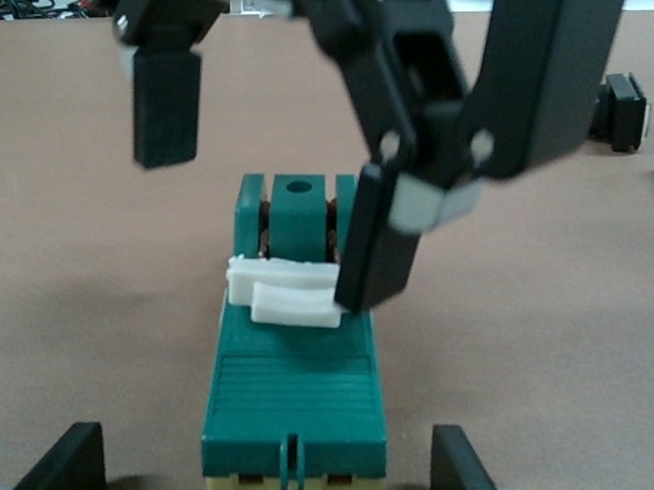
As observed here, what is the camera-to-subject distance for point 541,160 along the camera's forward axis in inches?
4.15

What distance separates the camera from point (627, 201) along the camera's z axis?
0.286 meters

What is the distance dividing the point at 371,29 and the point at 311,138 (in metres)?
0.240

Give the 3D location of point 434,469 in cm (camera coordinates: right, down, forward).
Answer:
(2.8, 5.9, 14.8)

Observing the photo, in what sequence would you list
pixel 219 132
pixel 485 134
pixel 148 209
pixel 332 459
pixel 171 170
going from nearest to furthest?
pixel 485 134, pixel 332 459, pixel 148 209, pixel 171 170, pixel 219 132

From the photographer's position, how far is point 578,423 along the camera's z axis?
168 mm

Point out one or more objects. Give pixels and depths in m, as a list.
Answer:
- load switch (296,387): 0.137 m
- white lever (286,292): 0.146 m

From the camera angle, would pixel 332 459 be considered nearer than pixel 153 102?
Yes

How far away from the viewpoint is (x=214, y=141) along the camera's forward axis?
0.344m

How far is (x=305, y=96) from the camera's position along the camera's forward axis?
417 mm

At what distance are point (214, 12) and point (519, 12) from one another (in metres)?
0.105

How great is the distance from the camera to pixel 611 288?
0.225 m

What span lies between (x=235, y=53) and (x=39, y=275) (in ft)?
1.154

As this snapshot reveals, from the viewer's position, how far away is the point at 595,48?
4.15 inches

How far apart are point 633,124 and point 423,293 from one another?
197mm

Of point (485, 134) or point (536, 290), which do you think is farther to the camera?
point (536, 290)

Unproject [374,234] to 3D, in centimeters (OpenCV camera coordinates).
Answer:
(1.1, -0.2, 12.6)

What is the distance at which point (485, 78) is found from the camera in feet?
0.339
